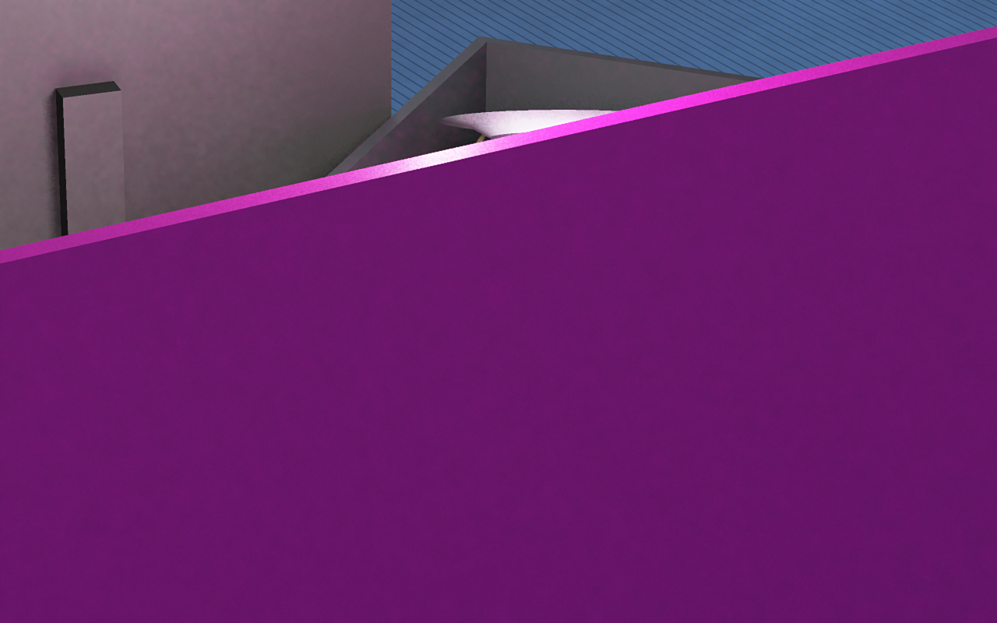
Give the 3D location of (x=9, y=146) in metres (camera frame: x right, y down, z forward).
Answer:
(-0.447, -0.151, 3.430)

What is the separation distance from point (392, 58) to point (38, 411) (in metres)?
4.060

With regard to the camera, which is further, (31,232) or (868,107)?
(31,232)

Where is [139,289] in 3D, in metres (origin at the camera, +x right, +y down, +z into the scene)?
(-0.250, -0.015, 2.610)

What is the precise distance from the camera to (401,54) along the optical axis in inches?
261.63

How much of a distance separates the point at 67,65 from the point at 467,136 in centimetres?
46.4

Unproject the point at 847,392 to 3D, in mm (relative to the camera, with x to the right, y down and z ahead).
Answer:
(280, 65, 3015)

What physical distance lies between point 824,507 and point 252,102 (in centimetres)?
75.9

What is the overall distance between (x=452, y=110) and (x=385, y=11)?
172mm

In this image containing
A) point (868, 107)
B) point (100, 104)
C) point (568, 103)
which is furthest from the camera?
point (568, 103)

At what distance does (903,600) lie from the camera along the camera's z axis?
10.304ft

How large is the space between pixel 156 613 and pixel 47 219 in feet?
2.713

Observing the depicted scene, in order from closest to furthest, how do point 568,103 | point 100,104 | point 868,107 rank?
point 868,107, point 100,104, point 568,103

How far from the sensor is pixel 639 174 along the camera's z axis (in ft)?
9.233

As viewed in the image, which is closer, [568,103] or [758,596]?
[758,596]

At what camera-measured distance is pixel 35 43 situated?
3.398 m

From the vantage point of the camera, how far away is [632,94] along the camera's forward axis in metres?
3.676

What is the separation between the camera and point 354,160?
343.3 cm

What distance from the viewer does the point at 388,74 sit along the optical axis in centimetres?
354.3

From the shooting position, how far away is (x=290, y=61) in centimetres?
350.0

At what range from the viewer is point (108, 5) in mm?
3410

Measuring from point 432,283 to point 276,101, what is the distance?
2.626 feet
